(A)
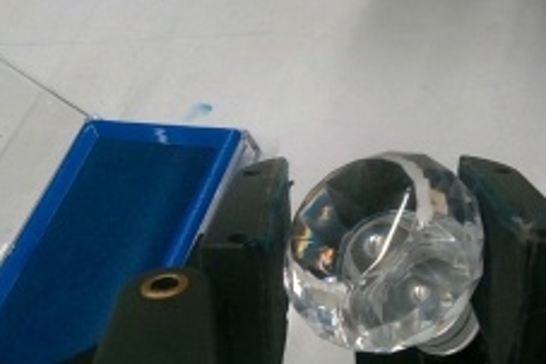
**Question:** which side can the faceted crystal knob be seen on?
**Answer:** right

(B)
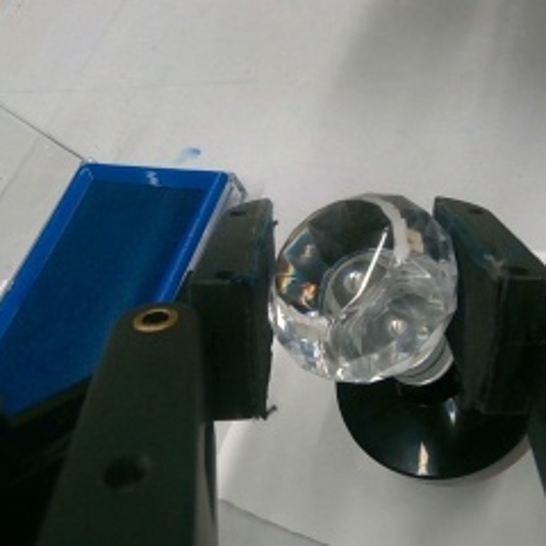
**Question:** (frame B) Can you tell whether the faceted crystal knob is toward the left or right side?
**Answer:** right

